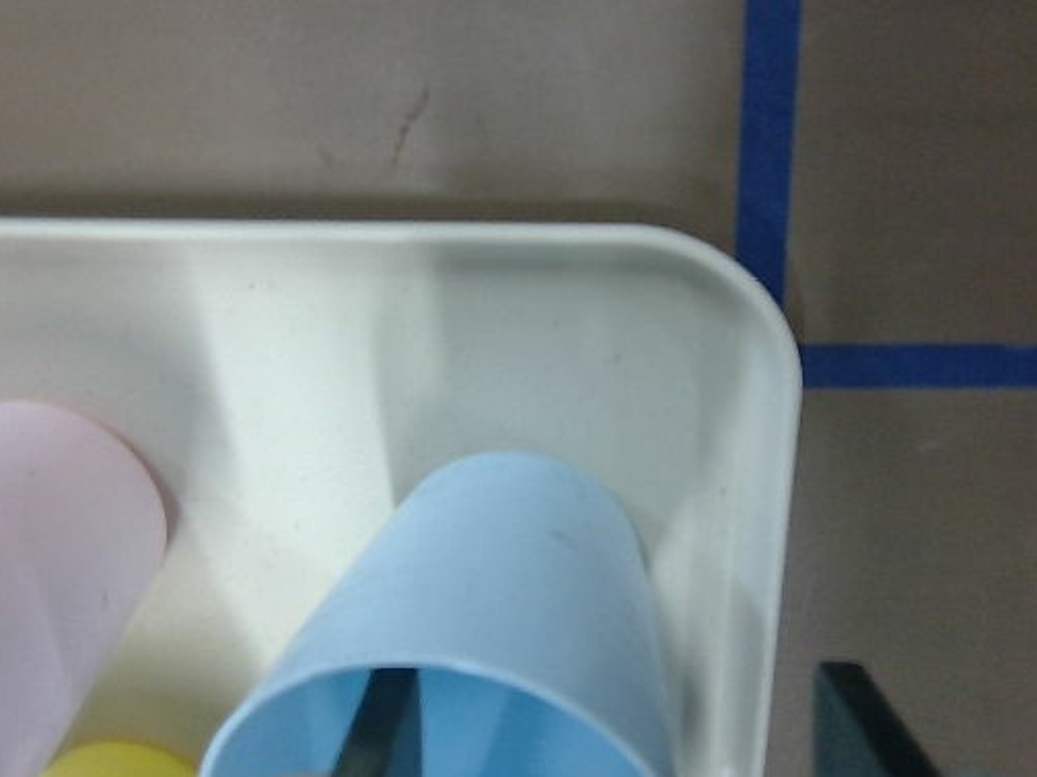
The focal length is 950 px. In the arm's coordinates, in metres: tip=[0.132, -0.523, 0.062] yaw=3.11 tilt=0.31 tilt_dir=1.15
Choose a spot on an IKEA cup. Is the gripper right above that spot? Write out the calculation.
IKEA cup: at (25, 523)
Spot straight below the gripper: (630, 608)
Offset right in the image: about -0.116 m
Offset up in the image: about 0.015 m
Image right, in the arm's axes = (cos(yaw), sin(yaw)) = (cos(3.11), sin(3.11)) = (-1.000, 0.032)
Image up, in the arm's axes = (-sin(yaw), cos(yaw)) = (-0.032, -1.000)
Move = offset right * image right + offset up * image up = -0.116 * (-1.000, 0.032) + 0.015 * (-0.032, -1.000) = (0.116, -0.019) m
Target = tip + move = (0.132, -0.523) + (0.116, -0.019) = (0.248, -0.542) m
Distance to move = sqrt(0.116^2 + (-0.019)^2) = 0.118 m
Lined up (within 0.02 m)? 0.118 >= 0.02, so no
